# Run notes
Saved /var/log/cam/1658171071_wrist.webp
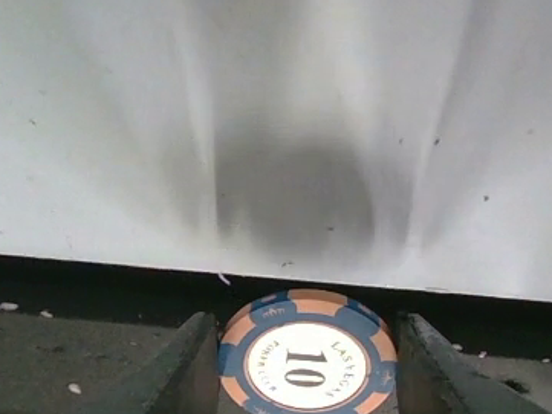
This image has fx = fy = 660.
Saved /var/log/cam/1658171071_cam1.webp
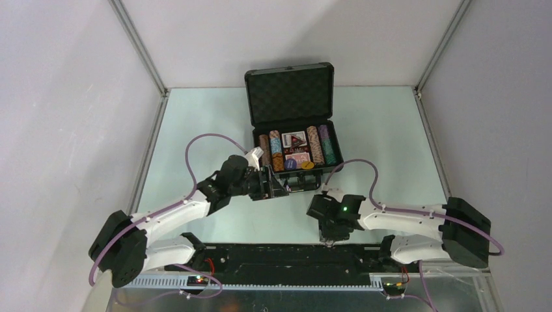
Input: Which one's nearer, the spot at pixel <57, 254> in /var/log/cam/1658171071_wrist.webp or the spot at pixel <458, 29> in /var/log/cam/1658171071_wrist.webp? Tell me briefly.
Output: the spot at pixel <458, 29> in /var/log/cam/1658171071_wrist.webp
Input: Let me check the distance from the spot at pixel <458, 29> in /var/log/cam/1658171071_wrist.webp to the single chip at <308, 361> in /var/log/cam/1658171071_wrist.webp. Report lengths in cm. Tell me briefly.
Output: Around 7.5 centimetres.
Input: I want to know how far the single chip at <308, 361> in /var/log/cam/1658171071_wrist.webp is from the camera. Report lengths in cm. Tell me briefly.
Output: About 14.2 centimetres from the camera.
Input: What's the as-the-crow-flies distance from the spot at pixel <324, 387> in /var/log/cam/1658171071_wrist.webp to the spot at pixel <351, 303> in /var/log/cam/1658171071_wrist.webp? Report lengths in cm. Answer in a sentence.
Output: That's roughly 2.4 centimetres.
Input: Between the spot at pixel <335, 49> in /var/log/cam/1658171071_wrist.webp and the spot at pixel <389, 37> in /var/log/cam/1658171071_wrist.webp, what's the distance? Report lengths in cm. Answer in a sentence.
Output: I'd say 1.0 centimetres.
